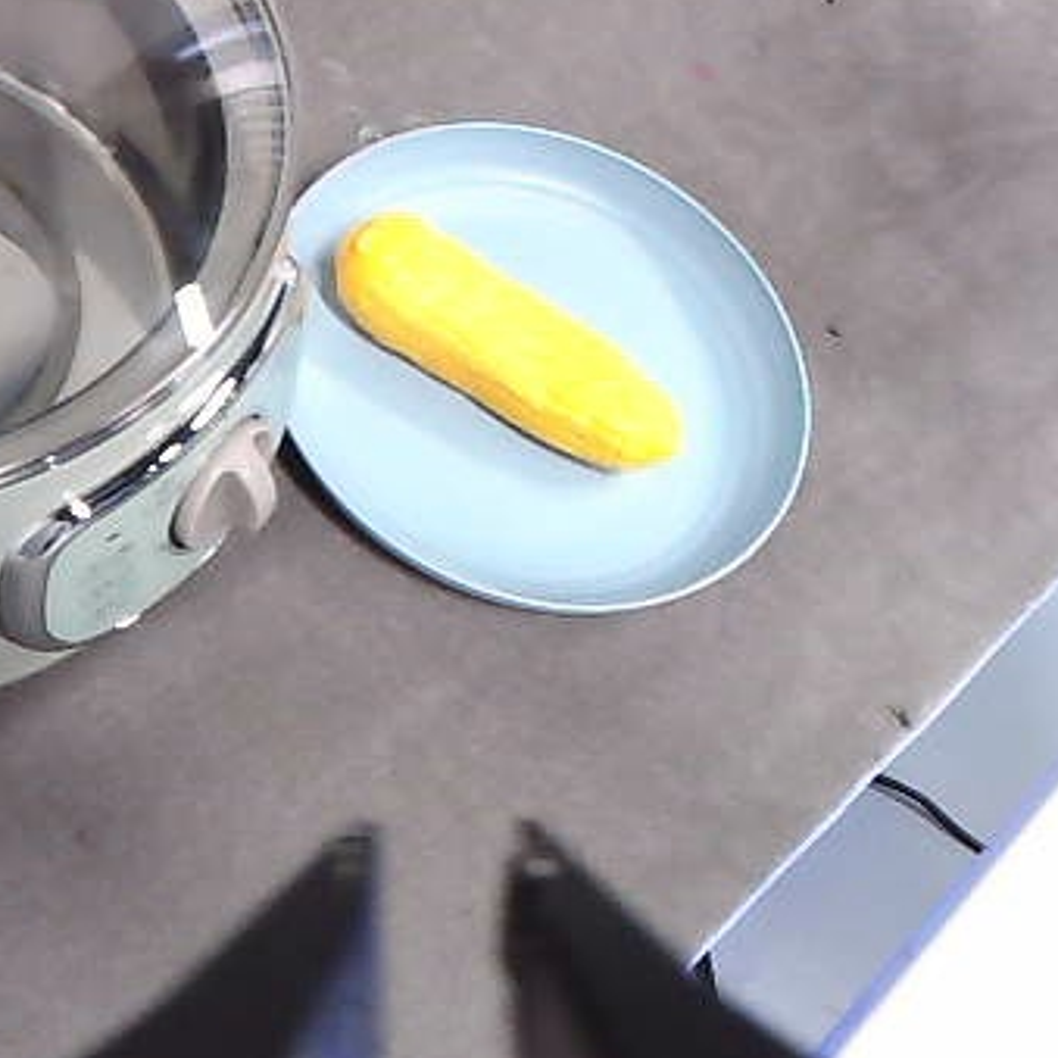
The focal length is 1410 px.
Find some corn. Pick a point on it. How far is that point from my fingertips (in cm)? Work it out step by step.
Where the fingertips would meet: at (444, 867), depth ≈ 13.3 cm
Corn: at (416, 291), depth ≈ 47.6 cm
Forward = object depth - fingertip depth = 47.6 - 13.3 = 34.3 cm
Right of the fingertips ≈ -1.0 cm
Down from the fingertips ≈ -12.5 cm
Straight-line distance = √(forward² + right² + down²) = √(34.3² + (-1.0)² + (-12.5)²) = 36.5 cm
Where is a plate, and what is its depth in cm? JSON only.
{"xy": [488, 510], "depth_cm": 47.8}
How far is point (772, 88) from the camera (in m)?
0.61
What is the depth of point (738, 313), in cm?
52.6
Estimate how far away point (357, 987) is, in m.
0.11
